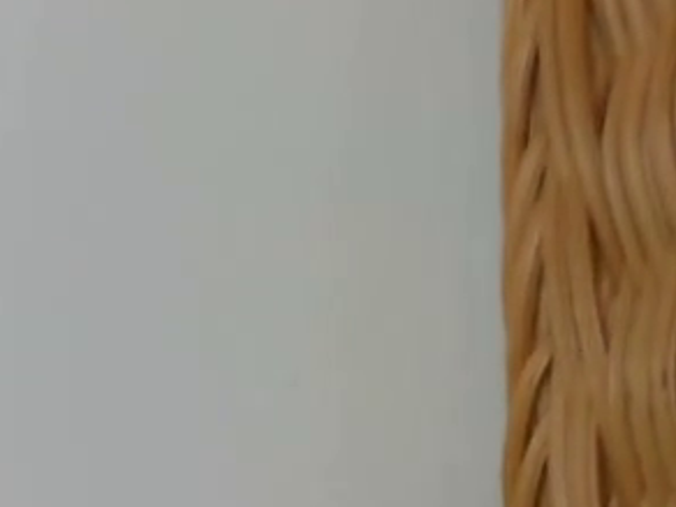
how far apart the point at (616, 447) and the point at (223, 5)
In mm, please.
93 mm.
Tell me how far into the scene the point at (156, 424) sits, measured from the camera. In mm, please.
178 mm.
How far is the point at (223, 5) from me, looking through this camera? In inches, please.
7.6 in.
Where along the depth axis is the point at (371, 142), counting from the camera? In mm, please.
195 mm.
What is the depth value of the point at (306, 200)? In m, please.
0.192 m.
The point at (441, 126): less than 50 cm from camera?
Yep.
